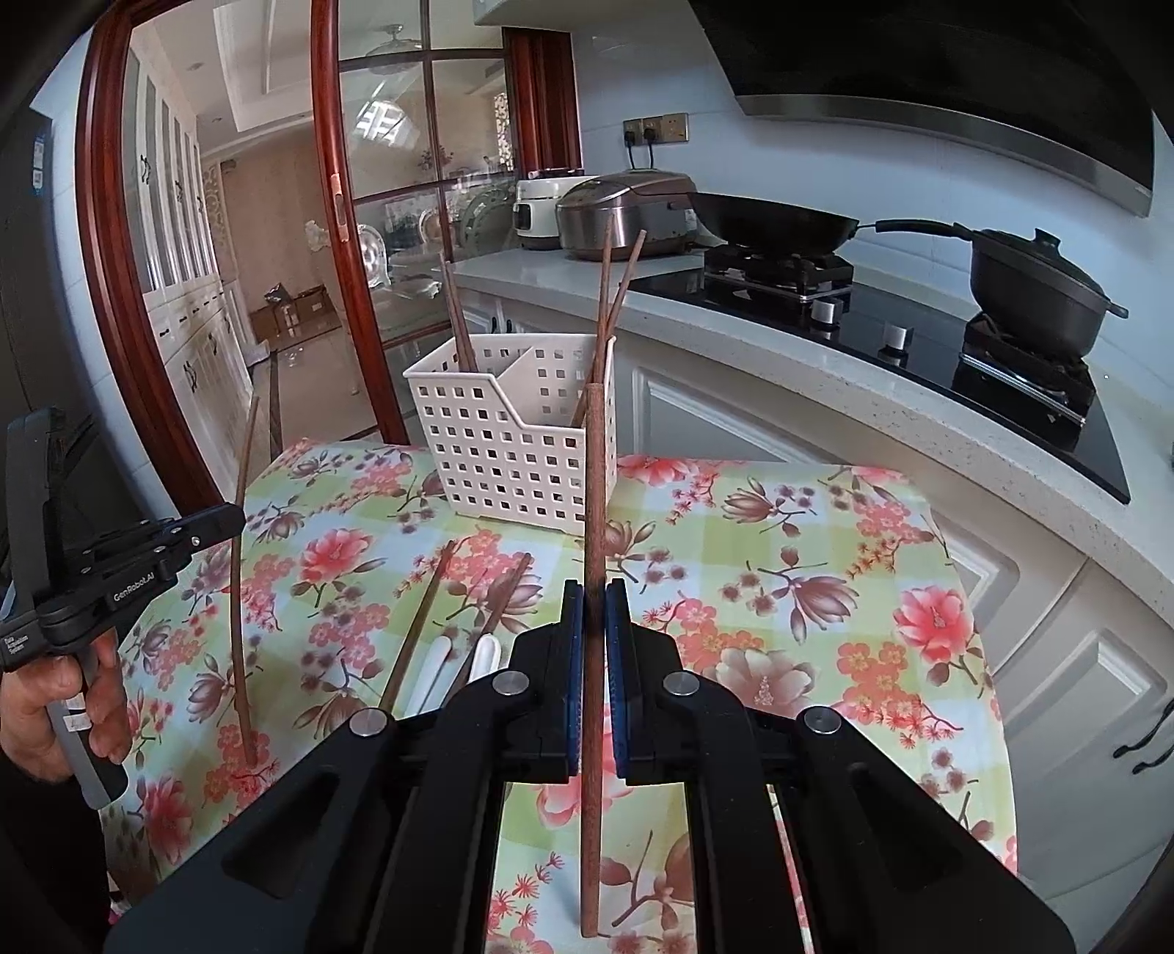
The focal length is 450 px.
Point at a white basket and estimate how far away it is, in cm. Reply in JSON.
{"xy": [503, 445], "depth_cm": 33.7}
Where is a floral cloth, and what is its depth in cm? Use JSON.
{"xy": [800, 588], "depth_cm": 31.2}
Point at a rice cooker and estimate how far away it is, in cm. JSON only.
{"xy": [536, 223], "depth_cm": 111.4}
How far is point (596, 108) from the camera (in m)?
1.101
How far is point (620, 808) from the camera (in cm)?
20.2
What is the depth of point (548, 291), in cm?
74.6
